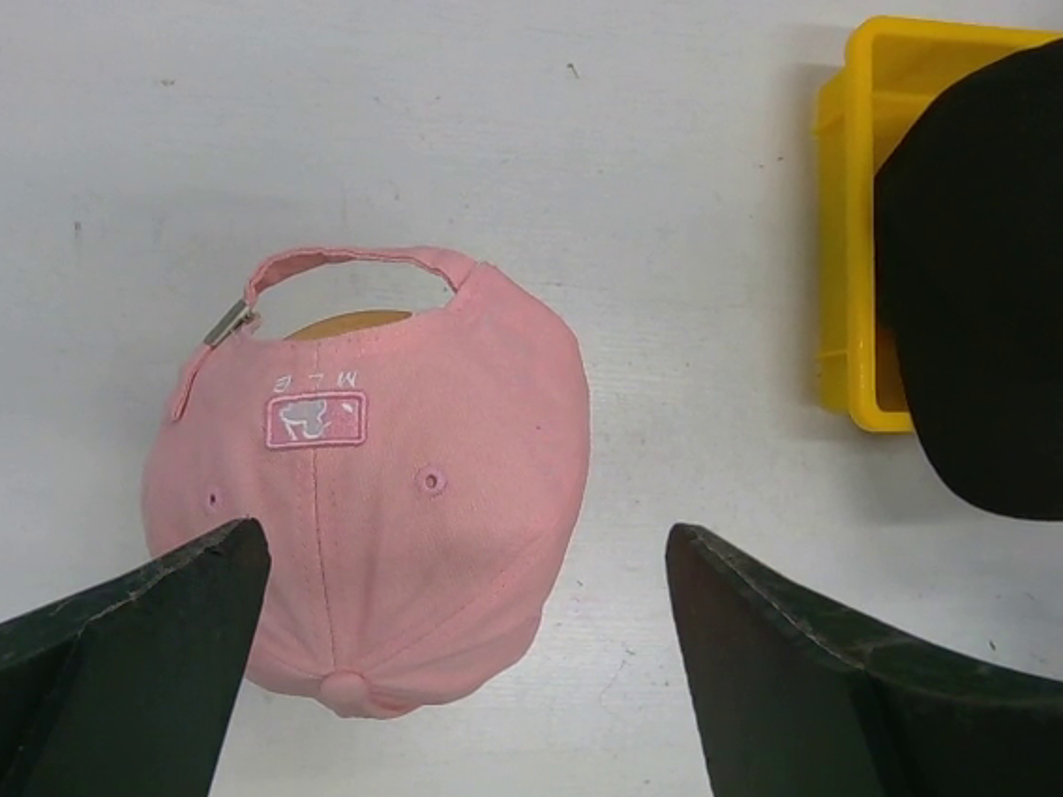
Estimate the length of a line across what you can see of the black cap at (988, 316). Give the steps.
Physical size ~ 23.7 cm
Edge pixels: (988, 66), (988, 509)
Size in pixels = 509 - 66 = 443 px
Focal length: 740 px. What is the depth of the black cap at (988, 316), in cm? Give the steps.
Distance from the camera = focal length * physical size / size in pixels = 740 * 23.7 / 443 = 39.6 cm
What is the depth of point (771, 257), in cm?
49.1
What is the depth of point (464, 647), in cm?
23.6
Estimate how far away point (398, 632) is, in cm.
22.6
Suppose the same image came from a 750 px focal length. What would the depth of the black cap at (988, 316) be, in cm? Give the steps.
Distance from the camera = focal length * physical size / size in pixels = 750 * 23.7 / 443 = 40.1 cm
